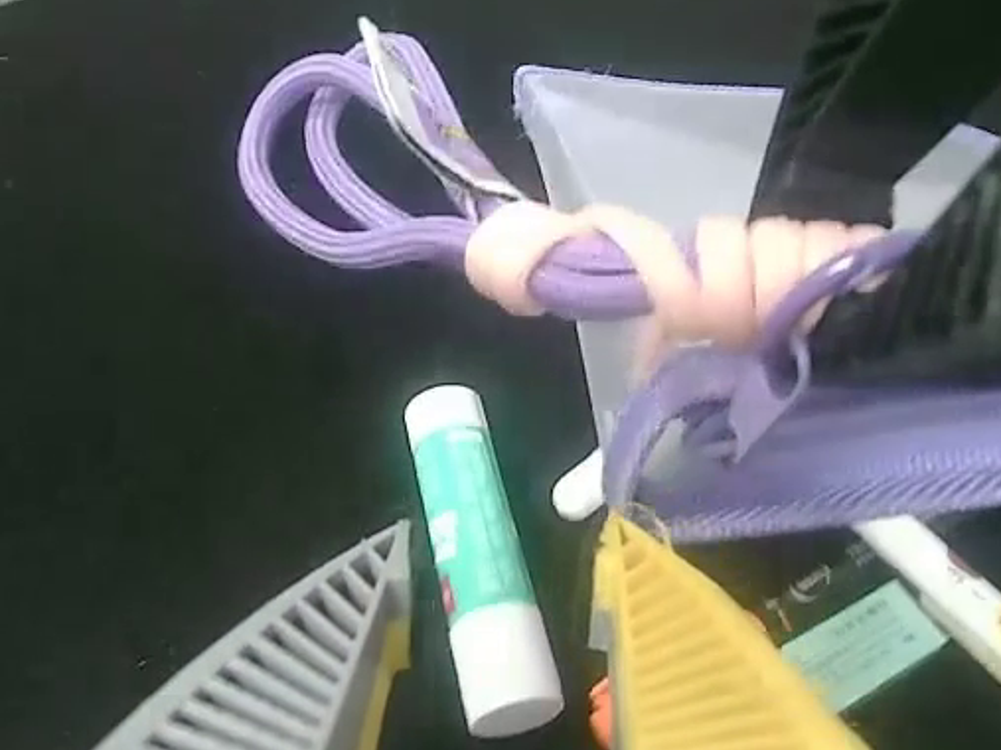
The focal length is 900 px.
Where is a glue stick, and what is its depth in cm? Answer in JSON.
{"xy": [500, 648], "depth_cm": 18.7}
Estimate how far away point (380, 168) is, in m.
0.313
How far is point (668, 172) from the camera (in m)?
0.297
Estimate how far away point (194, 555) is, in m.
0.223
